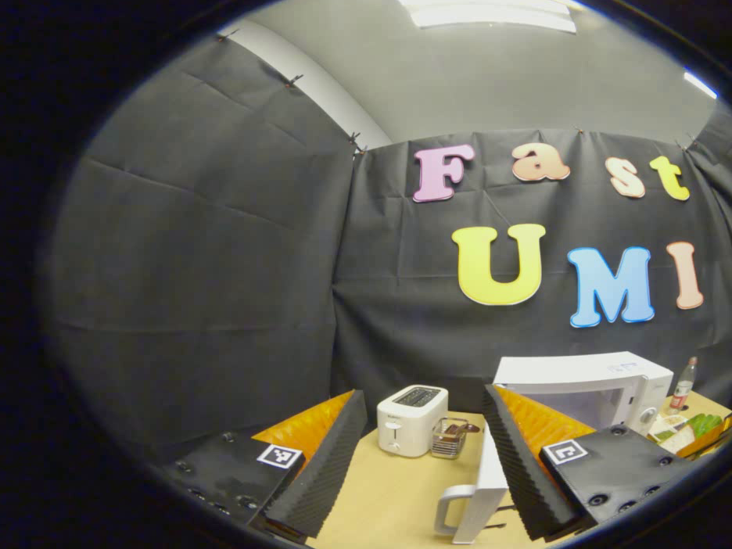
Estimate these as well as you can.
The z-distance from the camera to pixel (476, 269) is 83.8 cm.
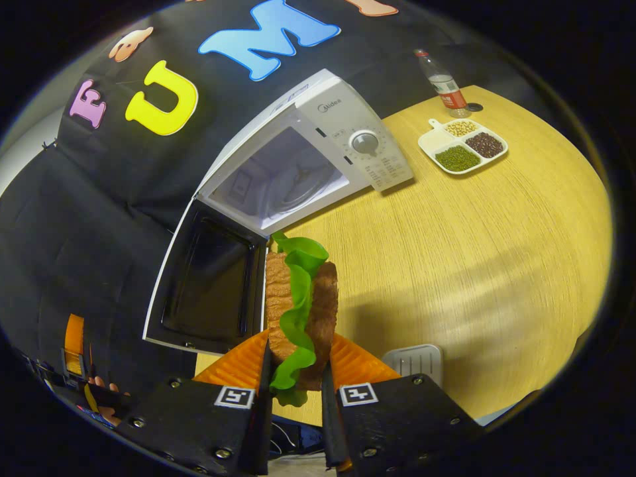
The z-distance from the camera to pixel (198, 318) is 28.1 cm.
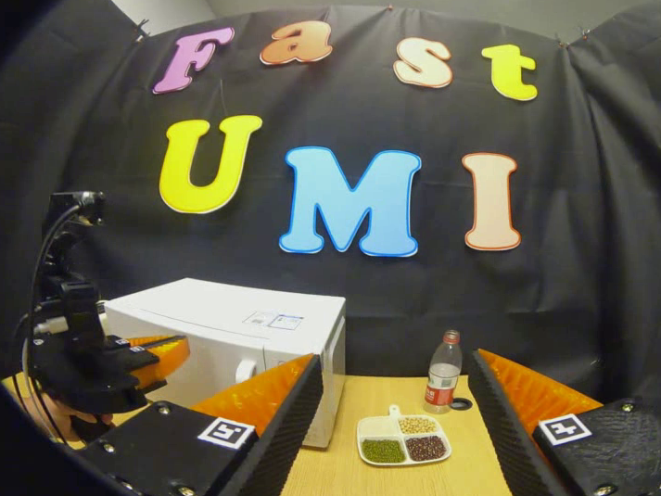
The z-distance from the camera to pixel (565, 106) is 62.8 cm.
